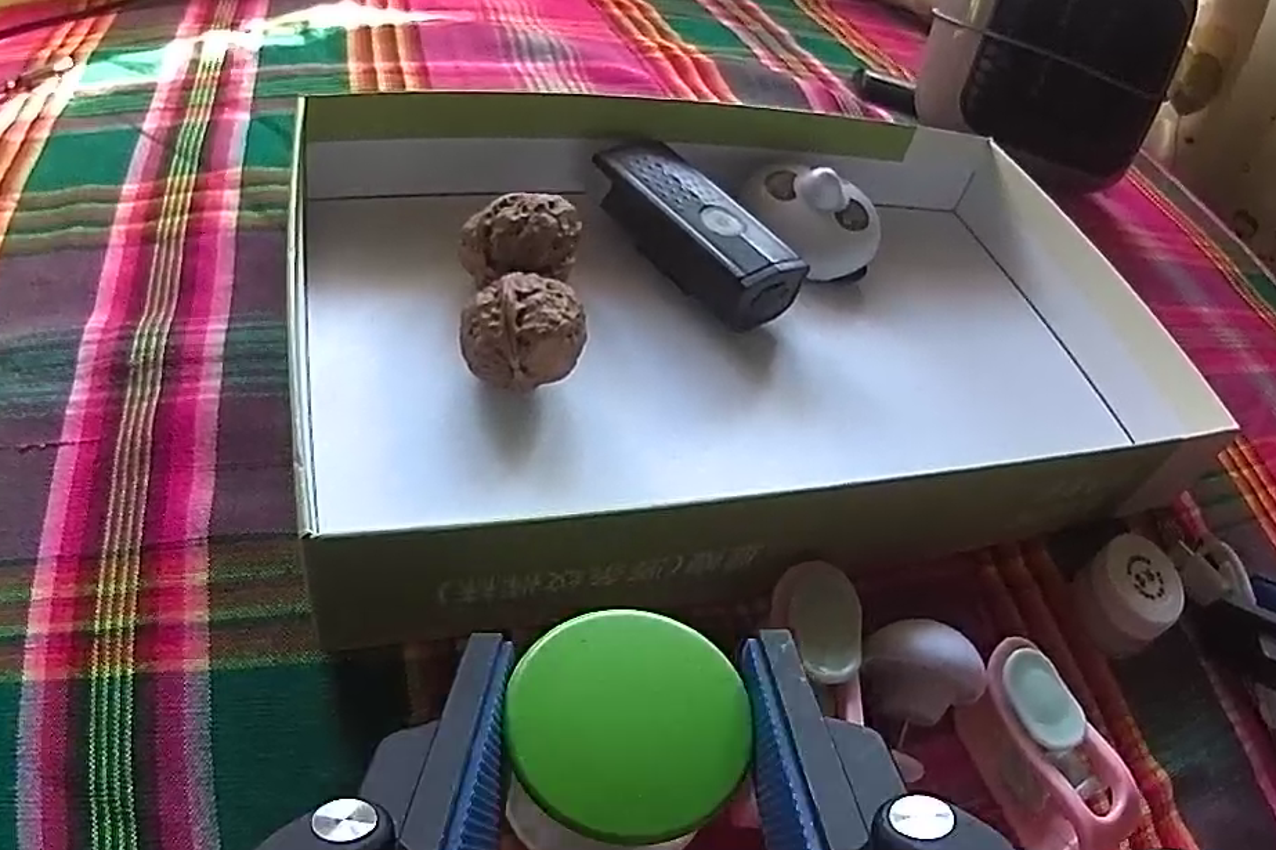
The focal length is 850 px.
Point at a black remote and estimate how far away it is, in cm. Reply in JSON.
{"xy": [700, 234], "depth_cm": 21.7}
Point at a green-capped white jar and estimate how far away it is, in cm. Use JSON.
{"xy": [628, 731], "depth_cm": 10.4}
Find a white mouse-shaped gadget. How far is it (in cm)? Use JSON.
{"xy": [821, 220], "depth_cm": 24.6}
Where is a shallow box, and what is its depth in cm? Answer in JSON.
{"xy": [573, 572], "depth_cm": 14.5}
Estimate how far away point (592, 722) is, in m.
0.105
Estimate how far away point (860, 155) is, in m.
0.274
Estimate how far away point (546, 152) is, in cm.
24.2
